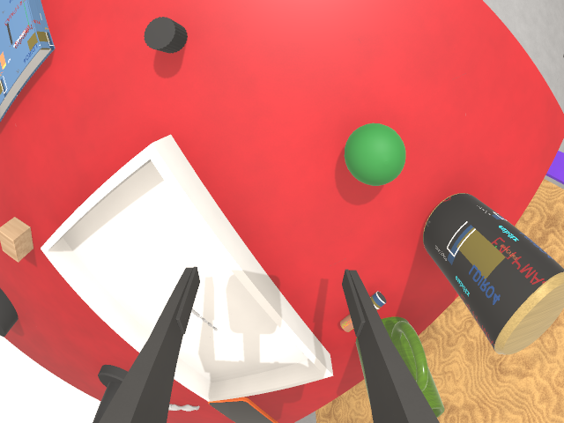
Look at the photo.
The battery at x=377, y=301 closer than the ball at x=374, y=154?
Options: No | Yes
No

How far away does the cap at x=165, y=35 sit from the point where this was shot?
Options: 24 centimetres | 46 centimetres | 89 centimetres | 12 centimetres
12 centimetres

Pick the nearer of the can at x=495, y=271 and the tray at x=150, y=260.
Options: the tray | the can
the can

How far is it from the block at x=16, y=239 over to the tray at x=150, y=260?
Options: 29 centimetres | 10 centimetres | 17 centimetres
17 centimetres

